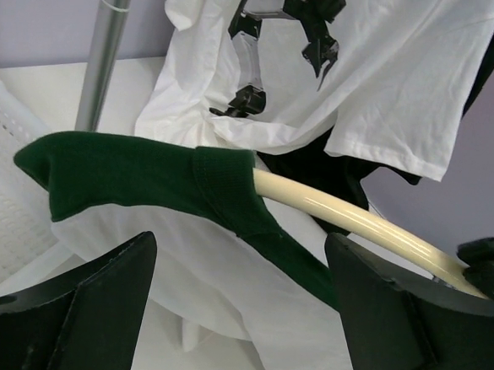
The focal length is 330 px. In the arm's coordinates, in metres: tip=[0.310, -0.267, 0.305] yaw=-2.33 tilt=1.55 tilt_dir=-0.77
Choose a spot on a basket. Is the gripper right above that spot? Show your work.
Basket: pixel (19, 251)
Going straight down, the gripper lands at: (242, 242)
Gap right in the picture ~ -0.144 m
Gap up in the picture ~ 0.105 m, ignoring height (the point only appears below the landing spot because of the viewpoint)
Picture right, in the arm's axes = (cos(yaw), sin(yaw)) = (cos(-2.33), sin(-2.33)) = (-0.688, -0.725)
Picture up, in the arm's axes = (-sin(yaw), cos(yaw)) = (0.725, -0.688)
Move = gap right * picture right + gap up * picture up = -0.144 * (-0.688, -0.725) + 0.105 * (0.725, -0.688) = (0.175, 0.032) m
Goal = tip + move = (0.310, -0.267) + (0.175, 0.032) = (0.485, -0.235) m
Length of the move = sqrt(0.175**2 + 0.032**2) = 0.178 m
Lined up (within 0.02 m)? 0.178 >= 0.02, so no
